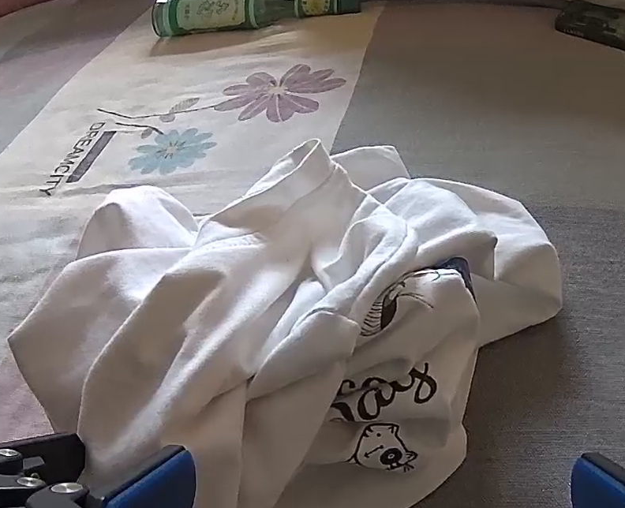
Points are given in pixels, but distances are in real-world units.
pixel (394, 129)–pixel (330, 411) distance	11 in
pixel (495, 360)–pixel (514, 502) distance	3 in
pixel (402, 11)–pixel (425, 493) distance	21 in
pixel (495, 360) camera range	11 in
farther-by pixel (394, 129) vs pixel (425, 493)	8 in
